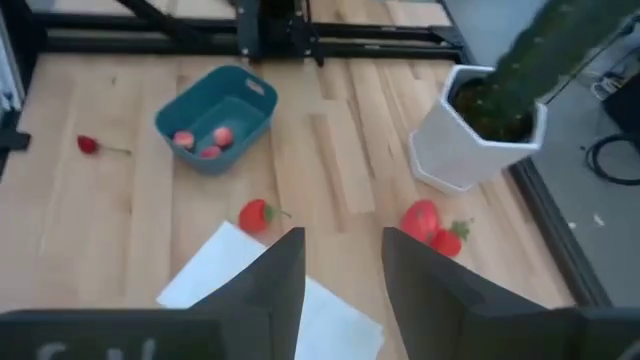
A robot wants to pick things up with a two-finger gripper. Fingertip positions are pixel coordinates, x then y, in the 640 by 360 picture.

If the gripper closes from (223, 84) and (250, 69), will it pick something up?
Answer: No

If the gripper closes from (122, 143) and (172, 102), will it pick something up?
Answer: No

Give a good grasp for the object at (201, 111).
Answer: [[163, 167], [205, 122]]

